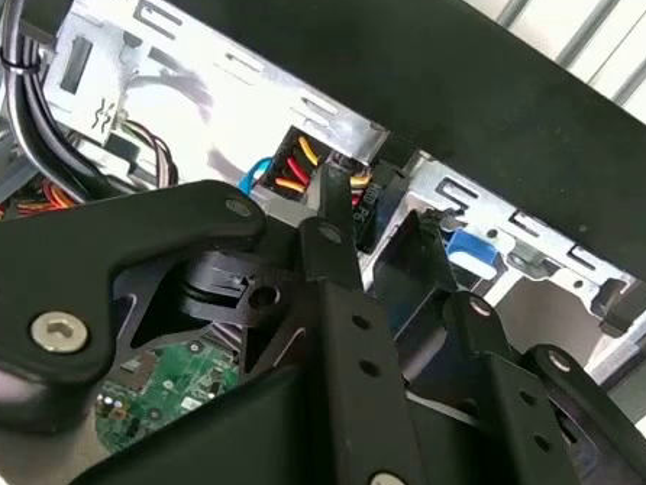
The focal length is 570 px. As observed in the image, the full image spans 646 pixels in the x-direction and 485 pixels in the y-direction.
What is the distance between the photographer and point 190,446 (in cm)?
6.5

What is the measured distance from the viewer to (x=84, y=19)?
0.814ft

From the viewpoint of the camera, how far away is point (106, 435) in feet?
1.422

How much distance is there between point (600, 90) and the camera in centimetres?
31.5

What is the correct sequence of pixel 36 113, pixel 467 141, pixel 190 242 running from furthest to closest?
pixel 36 113 → pixel 467 141 → pixel 190 242

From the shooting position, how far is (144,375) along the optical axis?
0.402 meters

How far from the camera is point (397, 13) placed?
13.6 cm

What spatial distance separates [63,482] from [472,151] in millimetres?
122

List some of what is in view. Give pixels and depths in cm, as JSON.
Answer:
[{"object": "green circuit board", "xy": [161, 395], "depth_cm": 41.3}]

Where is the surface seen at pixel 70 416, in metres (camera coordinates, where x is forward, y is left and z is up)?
(0.069, 0.031, -0.021)

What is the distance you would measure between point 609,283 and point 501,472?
0.414ft

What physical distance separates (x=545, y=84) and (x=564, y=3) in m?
0.186

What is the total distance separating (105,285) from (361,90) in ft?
0.291

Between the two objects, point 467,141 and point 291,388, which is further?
point 467,141

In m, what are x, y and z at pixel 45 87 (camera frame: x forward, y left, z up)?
(0.262, 0.127, 0.071)

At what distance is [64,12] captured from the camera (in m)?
0.144

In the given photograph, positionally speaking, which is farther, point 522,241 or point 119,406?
point 119,406

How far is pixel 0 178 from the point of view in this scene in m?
0.268
